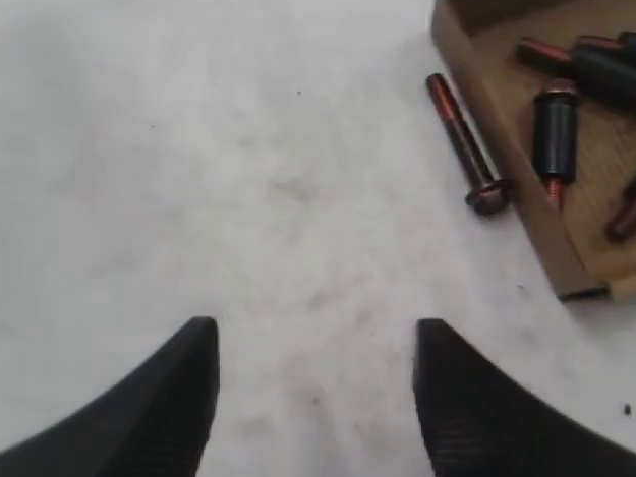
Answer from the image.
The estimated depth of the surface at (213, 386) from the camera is 113 millimeters.
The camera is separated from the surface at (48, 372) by 216 millimeters.
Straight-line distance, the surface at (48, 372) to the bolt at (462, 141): 208 millimeters.
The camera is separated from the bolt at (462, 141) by 230 millimeters.
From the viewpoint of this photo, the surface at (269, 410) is 210 millimeters away.
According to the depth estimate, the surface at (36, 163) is 243 millimeters from the camera.
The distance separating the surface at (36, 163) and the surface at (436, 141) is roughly 193 millimeters.
